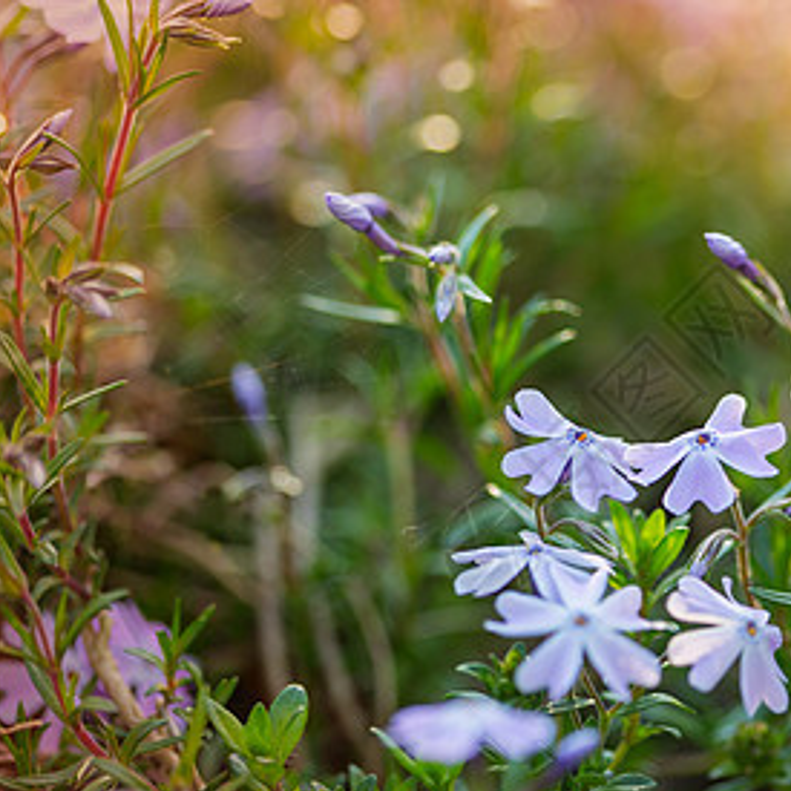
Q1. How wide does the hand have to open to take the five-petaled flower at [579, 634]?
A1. Something like 1.7 cm.

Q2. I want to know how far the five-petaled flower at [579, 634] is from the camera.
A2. Its depth is about 18.0 cm.

